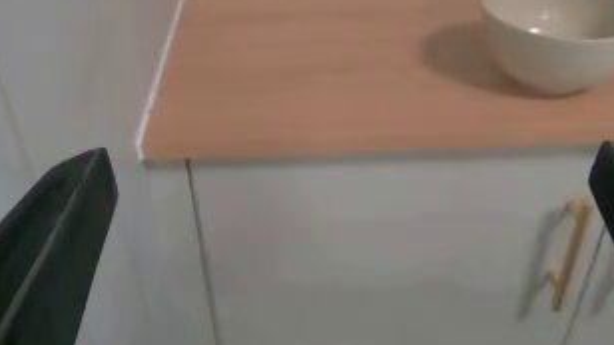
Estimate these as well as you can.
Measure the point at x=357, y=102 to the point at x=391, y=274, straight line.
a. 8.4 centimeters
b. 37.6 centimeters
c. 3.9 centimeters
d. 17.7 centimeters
d. 17.7 centimeters

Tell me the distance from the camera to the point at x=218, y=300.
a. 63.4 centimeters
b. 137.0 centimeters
a. 63.4 centimeters

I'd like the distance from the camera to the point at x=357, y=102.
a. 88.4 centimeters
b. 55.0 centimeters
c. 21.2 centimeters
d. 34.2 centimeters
b. 55.0 centimeters

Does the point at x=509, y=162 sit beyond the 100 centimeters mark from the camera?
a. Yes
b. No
b. No

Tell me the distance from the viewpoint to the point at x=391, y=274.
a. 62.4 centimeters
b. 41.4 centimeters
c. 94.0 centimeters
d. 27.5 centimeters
a. 62.4 centimeters

